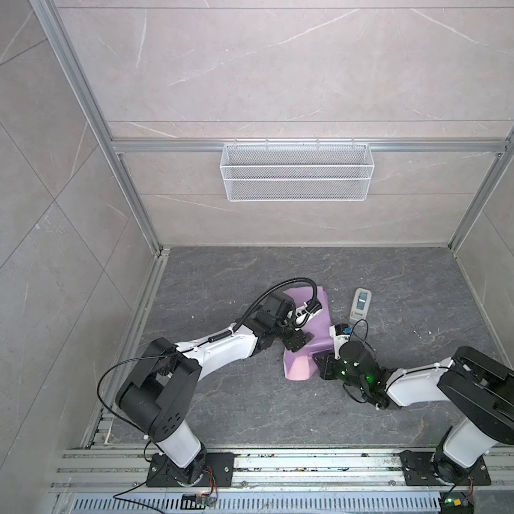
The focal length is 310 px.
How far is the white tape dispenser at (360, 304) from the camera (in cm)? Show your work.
Endpoints: (357, 321), (364, 287)
Actual span ≈ 11.7 cm
Span in pixels = √((364 - 357)² + (321 - 287)²) = 35 px
Distance = focal length × actual span / span in pixels = 310 × 11.7 / 35 = 103.6 cm
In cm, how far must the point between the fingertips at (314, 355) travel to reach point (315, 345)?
4.6
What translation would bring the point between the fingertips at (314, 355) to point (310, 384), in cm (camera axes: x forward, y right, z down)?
-1.9, -1.4, 7.6
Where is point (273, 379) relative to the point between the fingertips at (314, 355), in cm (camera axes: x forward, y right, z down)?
-1.0, -11.9, 6.6
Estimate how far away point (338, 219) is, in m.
1.179
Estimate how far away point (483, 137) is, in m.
0.928
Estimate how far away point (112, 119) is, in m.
0.891
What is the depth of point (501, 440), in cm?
47.1
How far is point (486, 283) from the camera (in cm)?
109.8
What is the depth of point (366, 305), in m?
1.010
